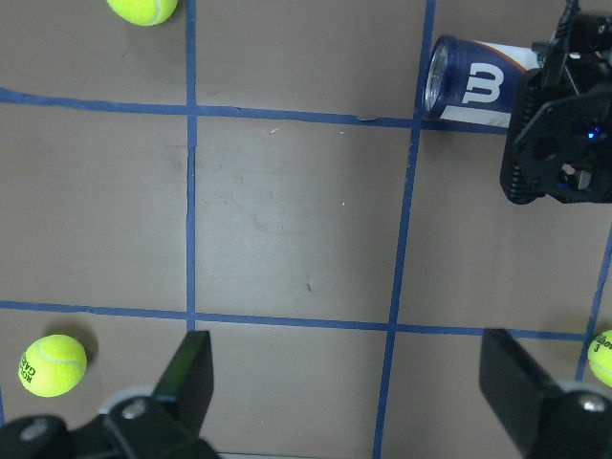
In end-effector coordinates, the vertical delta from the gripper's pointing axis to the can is 12 cm up.
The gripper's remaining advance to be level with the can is 27 cm.
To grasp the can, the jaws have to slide right.
